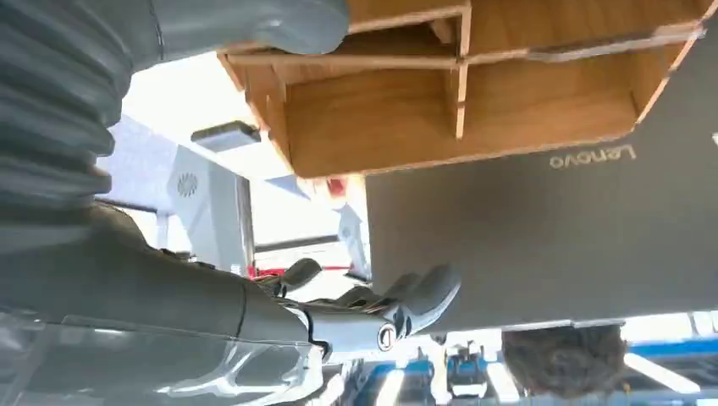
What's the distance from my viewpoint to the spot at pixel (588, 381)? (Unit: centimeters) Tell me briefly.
Around 57.6 cm.
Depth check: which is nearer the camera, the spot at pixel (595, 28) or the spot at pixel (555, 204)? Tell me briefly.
Looks like the spot at pixel (595, 28).
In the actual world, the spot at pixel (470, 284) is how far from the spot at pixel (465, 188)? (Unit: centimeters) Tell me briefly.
The distance is about 7.8 cm.
